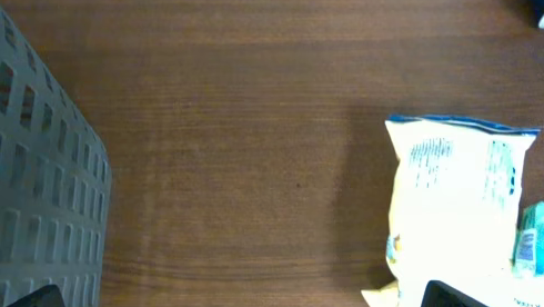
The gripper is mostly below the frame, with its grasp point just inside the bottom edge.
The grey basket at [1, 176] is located 14.5 centimetres from the end effector's fingertips.
